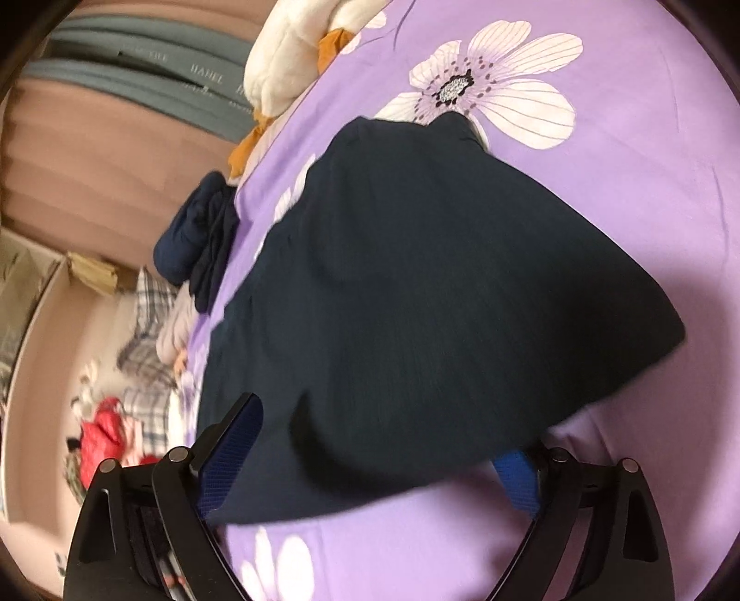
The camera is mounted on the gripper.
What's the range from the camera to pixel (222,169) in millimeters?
1106 millimetres
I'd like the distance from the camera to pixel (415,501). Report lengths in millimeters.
107 millimetres
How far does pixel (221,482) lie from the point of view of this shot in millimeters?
67 millimetres
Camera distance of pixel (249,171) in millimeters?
532 millimetres
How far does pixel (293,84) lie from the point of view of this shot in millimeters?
480 millimetres
